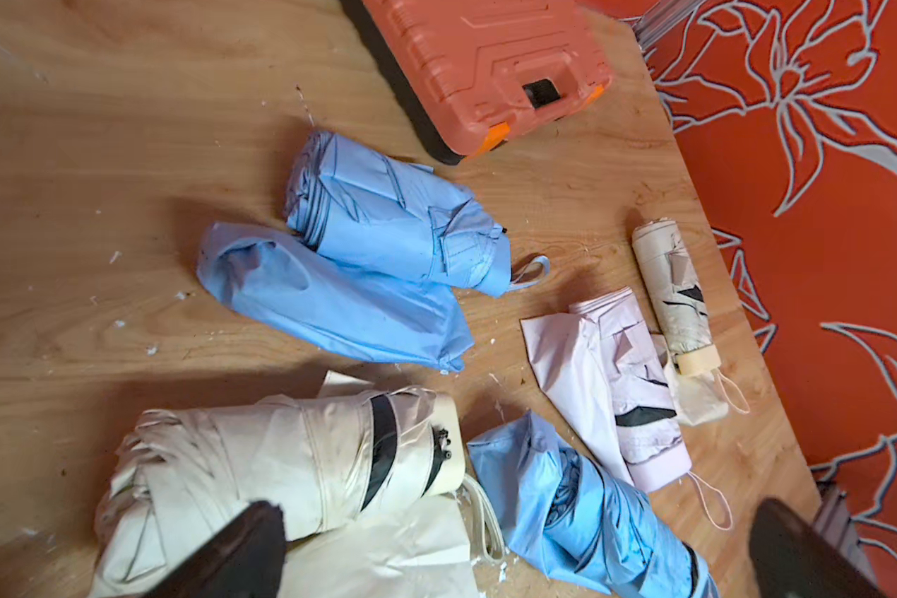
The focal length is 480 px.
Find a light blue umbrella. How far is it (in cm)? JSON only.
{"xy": [373, 210], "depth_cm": 28.7}
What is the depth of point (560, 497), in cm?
31.1
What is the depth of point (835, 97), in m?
0.66
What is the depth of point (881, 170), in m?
0.63
